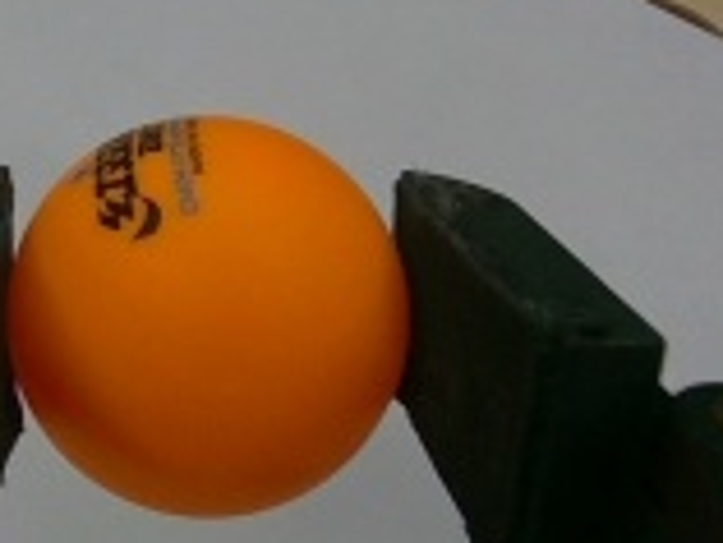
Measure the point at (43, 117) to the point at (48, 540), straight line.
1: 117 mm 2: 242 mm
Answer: 1
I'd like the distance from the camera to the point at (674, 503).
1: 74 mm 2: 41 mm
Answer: 1
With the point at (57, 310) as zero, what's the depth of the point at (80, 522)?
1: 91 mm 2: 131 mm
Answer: 2
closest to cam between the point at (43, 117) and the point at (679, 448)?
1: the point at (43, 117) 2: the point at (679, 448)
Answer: 2
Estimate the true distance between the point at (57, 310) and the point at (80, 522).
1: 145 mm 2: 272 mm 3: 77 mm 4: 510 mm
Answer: 1
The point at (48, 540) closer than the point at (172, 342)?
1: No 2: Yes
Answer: 1
